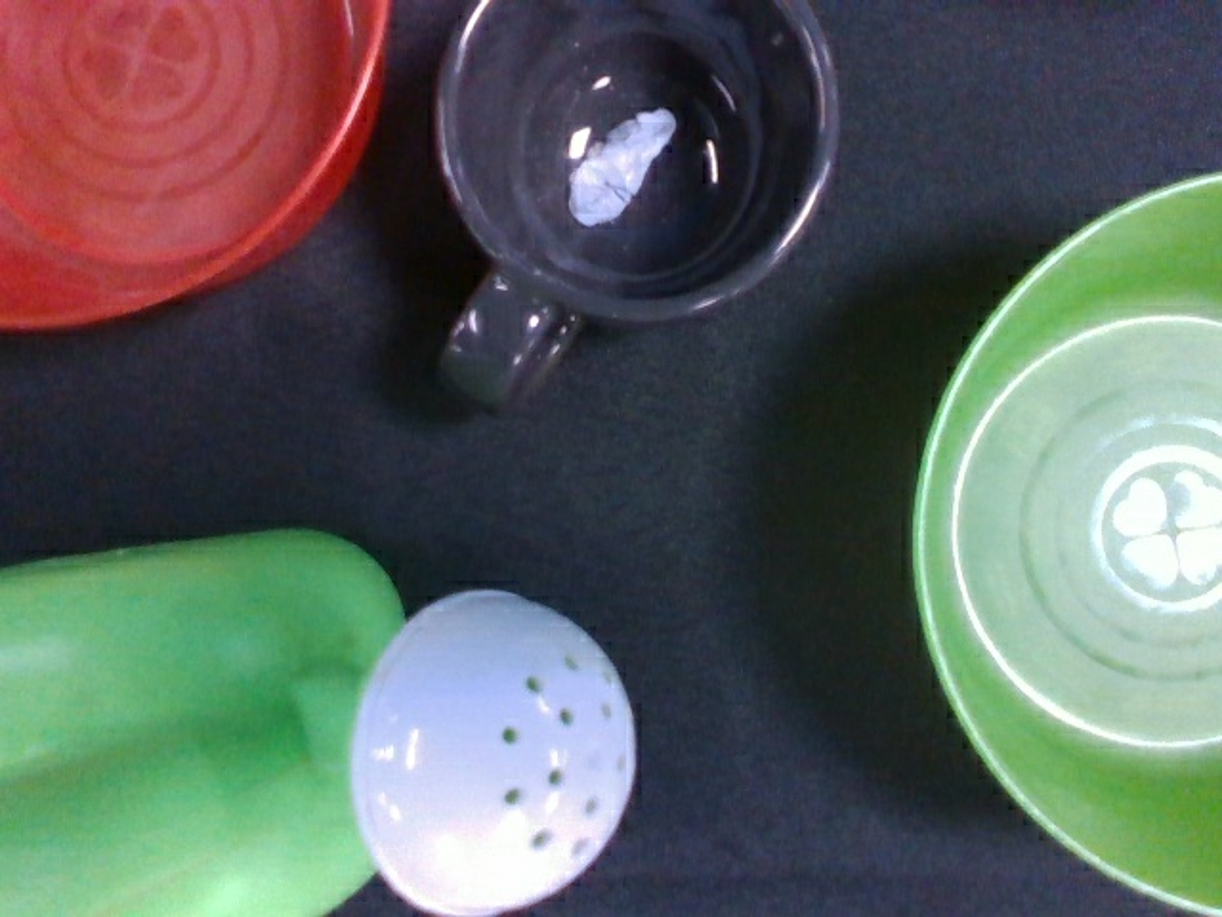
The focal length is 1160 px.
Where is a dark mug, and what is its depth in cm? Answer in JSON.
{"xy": [634, 144], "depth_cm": 22.0}
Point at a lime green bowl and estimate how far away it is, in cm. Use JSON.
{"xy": [1089, 537], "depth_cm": 22.8}
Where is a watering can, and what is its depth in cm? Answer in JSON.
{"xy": [174, 726], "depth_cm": 14.2}
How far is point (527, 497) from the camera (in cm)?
23.2
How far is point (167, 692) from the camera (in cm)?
14.6
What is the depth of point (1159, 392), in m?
0.228
